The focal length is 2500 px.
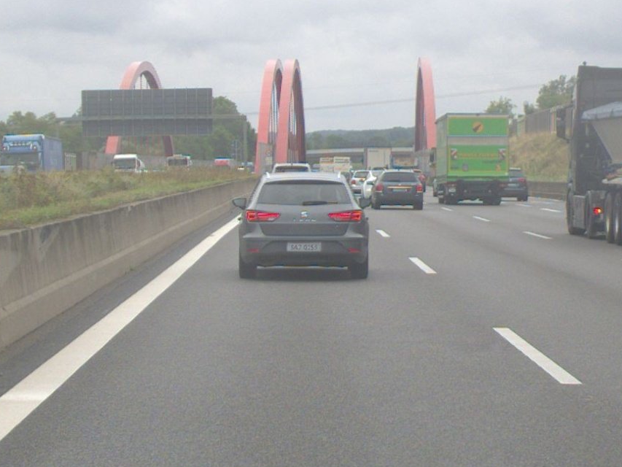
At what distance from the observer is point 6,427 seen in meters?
14.3

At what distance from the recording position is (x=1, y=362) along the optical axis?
1867 cm

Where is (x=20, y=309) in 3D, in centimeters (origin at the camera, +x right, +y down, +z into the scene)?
(-240, 63, 2059)

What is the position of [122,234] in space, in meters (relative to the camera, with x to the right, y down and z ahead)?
(-2.39, 0.02, 31.67)

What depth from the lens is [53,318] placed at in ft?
73.7

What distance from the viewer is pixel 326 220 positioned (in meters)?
31.0

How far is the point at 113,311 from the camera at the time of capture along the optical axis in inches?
1004

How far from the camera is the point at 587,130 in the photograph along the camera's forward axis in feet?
191

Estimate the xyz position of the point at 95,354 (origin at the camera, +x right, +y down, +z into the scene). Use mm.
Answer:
(-1716, 950, 19880)

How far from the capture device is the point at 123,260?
31.4m

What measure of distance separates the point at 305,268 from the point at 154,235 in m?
6.65

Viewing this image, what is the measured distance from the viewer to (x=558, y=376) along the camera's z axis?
18.2 m

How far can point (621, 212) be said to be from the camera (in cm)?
5262
